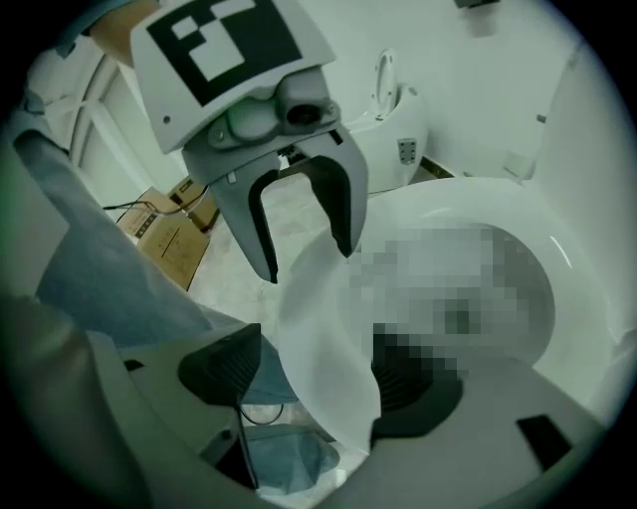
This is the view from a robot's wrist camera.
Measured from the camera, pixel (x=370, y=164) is 30.5 in away.
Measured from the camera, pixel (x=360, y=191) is 4.7 in away.
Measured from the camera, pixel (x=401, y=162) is 20.6 in away.
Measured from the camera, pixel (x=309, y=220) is 37.2 in away.
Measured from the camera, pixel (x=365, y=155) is 28.7 in away.
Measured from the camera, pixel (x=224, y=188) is 3.7 in away.
